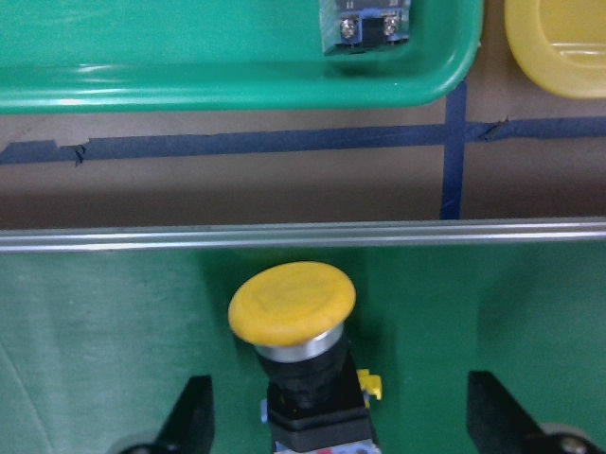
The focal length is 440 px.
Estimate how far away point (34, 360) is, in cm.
15.8
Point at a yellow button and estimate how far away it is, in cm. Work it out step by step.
Location: (291, 303)
Edges: (234, 331), (346, 276)
Apparent span = √((346 - 234)² + (331 - 276)²) = 125 px
Actual span ≈ 4.1 cm
Distance = focal length × actual span / apparent span = 440 × 4.1 / 125 = 14.4 cm
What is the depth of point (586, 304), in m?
0.164
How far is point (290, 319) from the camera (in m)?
0.135
